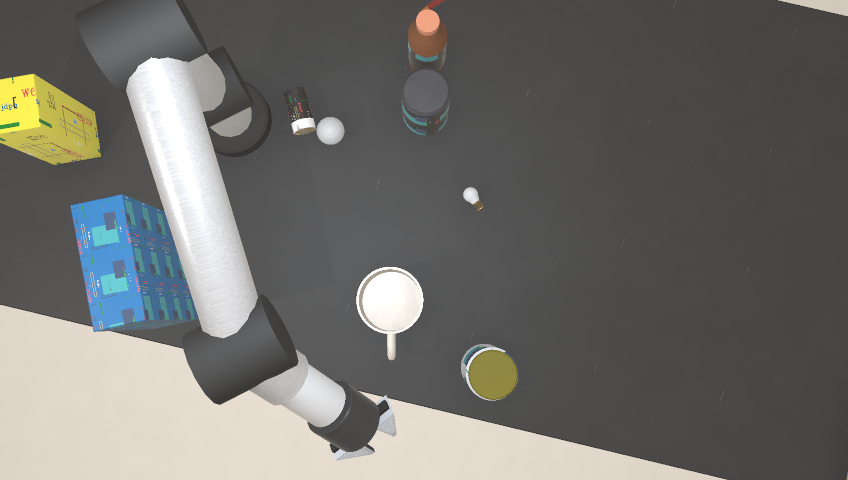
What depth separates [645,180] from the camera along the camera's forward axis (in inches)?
46.29

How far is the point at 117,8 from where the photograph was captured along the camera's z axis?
2.390ft

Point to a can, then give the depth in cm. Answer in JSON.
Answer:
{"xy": [425, 100], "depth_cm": 106.1}

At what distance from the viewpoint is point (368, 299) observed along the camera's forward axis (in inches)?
45.44

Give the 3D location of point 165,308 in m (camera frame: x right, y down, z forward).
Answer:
(-0.325, 0.086, 1.014)

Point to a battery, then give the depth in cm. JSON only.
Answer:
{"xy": [299, 110], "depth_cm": 115.0}

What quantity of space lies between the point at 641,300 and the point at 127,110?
2.615ft

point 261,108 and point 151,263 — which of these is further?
point 261,108

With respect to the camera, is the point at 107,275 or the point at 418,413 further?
the point at 418,413

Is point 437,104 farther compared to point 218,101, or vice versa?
point 437,104

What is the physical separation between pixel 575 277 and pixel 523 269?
0.08 m

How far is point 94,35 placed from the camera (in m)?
0.72

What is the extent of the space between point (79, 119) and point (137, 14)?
1.476 ft

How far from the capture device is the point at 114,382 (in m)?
1.85

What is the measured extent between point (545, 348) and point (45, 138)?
72.9 cm

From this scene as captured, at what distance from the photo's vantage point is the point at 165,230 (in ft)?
3.57

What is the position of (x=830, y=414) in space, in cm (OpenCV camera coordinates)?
(57.7, 24.8, 114.6)

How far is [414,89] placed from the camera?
1.06 meters

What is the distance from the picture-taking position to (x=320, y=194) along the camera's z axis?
1172mm
